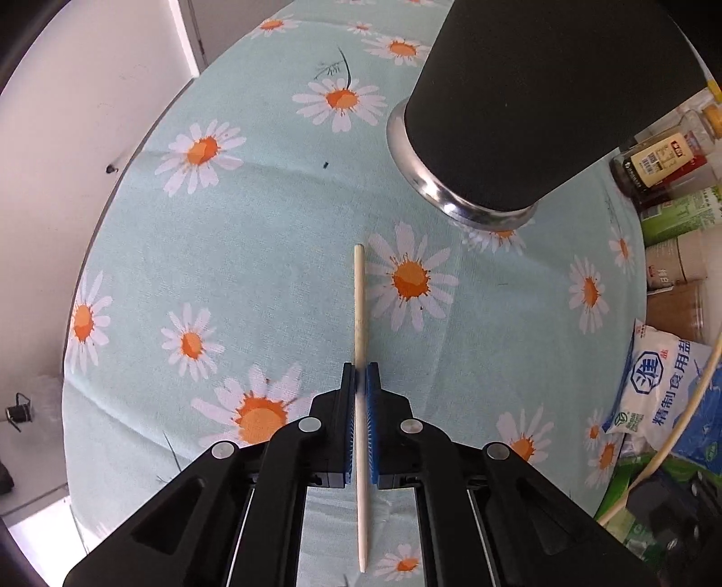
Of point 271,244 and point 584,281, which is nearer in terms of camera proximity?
point 271,244

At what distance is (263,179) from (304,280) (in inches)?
2.48

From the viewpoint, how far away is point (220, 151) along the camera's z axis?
13.5cm

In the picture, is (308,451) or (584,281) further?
(584,281)

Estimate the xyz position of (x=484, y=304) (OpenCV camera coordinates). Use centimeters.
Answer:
(6.8, 0.1, 14.6)

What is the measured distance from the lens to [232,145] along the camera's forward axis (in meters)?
0.136

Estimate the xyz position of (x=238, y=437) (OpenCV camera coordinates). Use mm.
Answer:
(-61, 67, 116)

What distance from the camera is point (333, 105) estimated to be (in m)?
0.150

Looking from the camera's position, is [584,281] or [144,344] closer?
[144,344]

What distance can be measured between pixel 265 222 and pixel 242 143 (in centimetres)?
5.9

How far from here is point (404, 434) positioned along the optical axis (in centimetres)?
7.5

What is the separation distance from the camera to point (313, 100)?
0.149 meters

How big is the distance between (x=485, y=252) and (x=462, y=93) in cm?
9.1

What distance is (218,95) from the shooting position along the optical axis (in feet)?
0.458

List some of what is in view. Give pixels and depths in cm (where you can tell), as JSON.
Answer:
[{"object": "round table", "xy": [253, 235], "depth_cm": 13.1}, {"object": "white wall", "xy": [90, 90]}]

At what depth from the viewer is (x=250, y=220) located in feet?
0.434

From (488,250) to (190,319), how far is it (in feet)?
0.550

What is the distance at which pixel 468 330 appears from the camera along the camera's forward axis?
0.142 m
